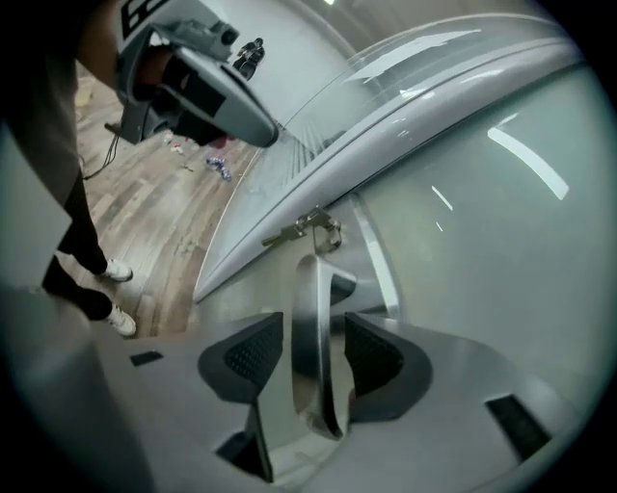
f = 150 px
[INFO] camera proximity pixel (421, 163) vs pixel (222, 203): pixel (421, 163)
[INFO] proximity winner pixel (281, 297) vs pixel (210, 204): pixel (281, 297)
[INFO] pixel (436, 265) range from camera: 95 mm
[INFO] nearest to cam (pixel (236, 153)|pixel (256, 220)): pixel (256, 220)
